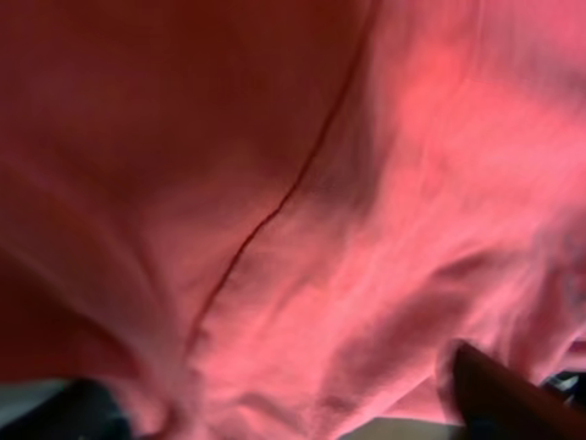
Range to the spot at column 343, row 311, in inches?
about 5.4 in

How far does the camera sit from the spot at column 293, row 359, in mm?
about 133 mm

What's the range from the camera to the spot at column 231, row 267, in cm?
about 10.4 cm

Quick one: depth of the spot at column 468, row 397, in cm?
about 8.3 cm

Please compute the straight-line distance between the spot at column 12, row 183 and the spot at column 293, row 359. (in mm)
about 97 mm

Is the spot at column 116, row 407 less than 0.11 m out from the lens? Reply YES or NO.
YES

